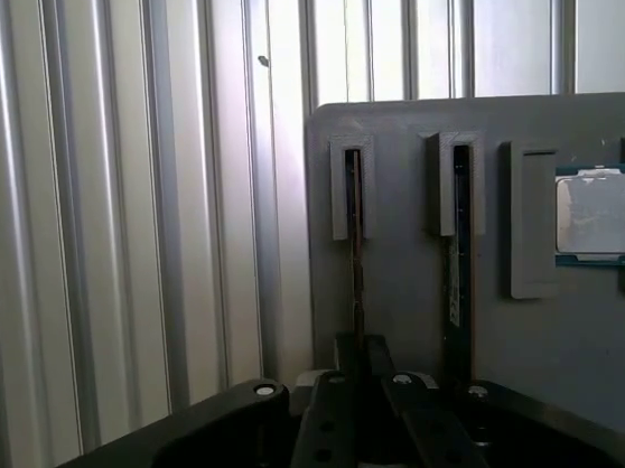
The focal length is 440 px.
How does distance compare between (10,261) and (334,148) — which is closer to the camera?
(334,148)

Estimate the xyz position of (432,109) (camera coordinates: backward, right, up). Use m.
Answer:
(-0.162, 0.045, 0.047)

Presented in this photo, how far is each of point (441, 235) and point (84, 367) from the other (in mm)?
155

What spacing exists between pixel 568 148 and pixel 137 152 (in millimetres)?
166

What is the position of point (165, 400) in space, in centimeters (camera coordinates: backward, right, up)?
(-18.6, -6.1, -6.9)

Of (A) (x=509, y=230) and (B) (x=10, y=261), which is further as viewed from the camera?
(B) (x=10, y=261)

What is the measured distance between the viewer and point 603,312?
167mm

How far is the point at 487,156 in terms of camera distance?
0.527 ft

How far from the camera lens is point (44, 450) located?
0.191 metres

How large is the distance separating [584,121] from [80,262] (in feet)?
0.671

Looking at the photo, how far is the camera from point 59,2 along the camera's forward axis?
6.82 inches

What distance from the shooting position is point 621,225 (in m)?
0.155

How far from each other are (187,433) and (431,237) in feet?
0.358

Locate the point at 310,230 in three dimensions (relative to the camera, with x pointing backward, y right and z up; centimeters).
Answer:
(-17.1, -0.1, 0.2)

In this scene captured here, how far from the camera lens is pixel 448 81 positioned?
0.169 metres

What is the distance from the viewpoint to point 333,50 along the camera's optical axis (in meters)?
0.170

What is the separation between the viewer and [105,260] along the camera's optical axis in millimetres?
182

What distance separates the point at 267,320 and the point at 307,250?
3.3 centimetres

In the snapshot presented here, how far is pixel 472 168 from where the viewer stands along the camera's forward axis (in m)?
0.146

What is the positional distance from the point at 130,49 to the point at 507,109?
0.147m
